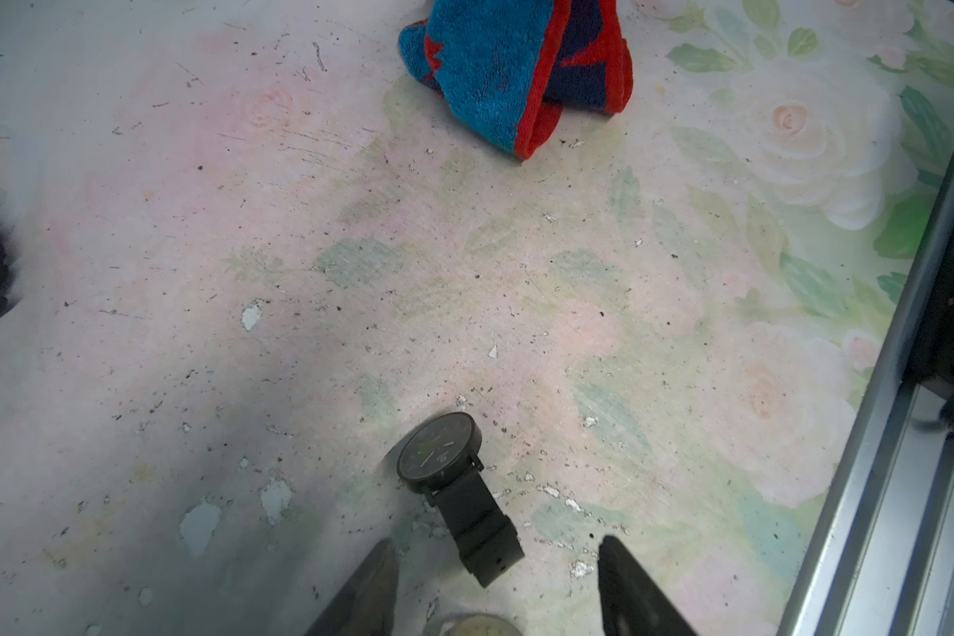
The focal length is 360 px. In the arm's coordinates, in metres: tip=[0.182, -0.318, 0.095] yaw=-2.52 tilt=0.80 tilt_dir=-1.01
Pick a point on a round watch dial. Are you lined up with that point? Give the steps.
Round watch dial: at (429, 451)
Going straight down, the gripper lands at: (491, 522)
Gap right in the picture: about -0.027 m
Gap up in the picture: about 0.024 m
Picture right, in the arm's axes = (cos(yaw), sin(yaw)) = (cos(-2.52), sin(-2.52)) = (-0.813, -0.582)
Picture up, in the arm's axes = (-sin(yaw), cos(yaw)) = (0.582, -0.813)
Move = gap right * picture right + gap up * picture up = -0.027 * (-0.813, -0.582) + 0.024 * (0.582, -0.813) = (0.036, -0.004) m
Goal = tip + move = (0.182, -0.318) + (0.036, -0.004) = (0.218, -0.322) m
Length of the move = sqrt(0.036^2 + (-0.004)^2) = 0.036 m
Lined up (within 0.02 m)? 0.036 >= 0.02, so no
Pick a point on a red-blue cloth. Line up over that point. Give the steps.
Red-blue cloth: at (514, 58)
Going straight down, the gripper lands at: (491, 522)
Gap right in the picture: about 0.011 m
Gap up in the picture: about 0.217 m
Picture right, in the arm's axes = (cos(yaw), sin(yaw)) = (cos(-2.52), sin(-2.52)) = (-0.813, -0.582)
Picture up, in the arm's axes = (-sin(yaw), cos(yaw)) = (0.582, -0.813)
Move = gap right * picture right + gap up * picture up = 0.011 * (-0.813, -0.582) + 0.217 * (0.582, -0.813) = (0.117, -0.183) m
Goal = tip + move = (0.182, -0.318) + (0.117, -0.183) = (0.299, -0.501) m
Length of the move = sqrt(0.117^2 + (-0.183)^2) = 0.217 m
Already lined up (within 0.02 m)? 0.217 >= 0.02, so no
